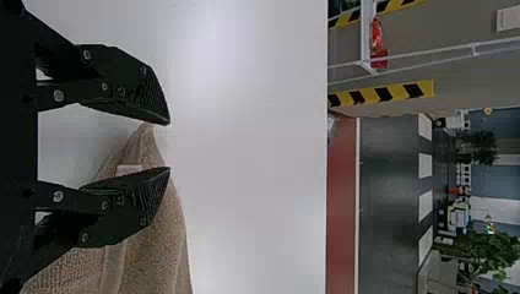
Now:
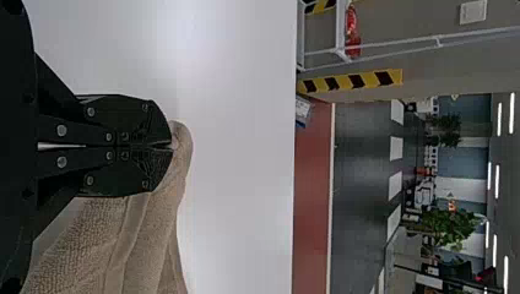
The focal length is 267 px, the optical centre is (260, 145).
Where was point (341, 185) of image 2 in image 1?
[368, 204]
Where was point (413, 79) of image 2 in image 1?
[446, 90]
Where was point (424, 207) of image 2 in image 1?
[459, 229]
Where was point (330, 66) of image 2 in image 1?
[355, 79]
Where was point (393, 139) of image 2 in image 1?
[421, 156]
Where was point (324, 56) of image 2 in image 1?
[348, 69]
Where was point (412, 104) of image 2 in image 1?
[441, 120]
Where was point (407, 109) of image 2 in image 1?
[436, 125]
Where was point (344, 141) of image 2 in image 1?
[369, 157]
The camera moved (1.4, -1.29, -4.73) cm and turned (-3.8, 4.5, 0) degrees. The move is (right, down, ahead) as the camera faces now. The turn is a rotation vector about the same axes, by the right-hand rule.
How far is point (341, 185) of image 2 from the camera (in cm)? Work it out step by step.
Match in image 1: (368, 204)
Lens distortion: small
Corrected for the turn = (368, 204) rotated by (3.8, -4.5, 0) degrees = (343, 184)
Disparity in x = 343 - 341 = 2 px, too small to triangulate
Depth ≈ 339.0 cm
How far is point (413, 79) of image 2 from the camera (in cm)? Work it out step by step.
Match in image 1: (446, 90)
Lens distortion: small
Corrected for the turn = (446, 90) rotated by (3.8, -4.5, 0) degrees = (419, 74)
Disparity in x = 419 - 413 = 6 px, too small to triangulate
Depth ≈ 174.1 cm
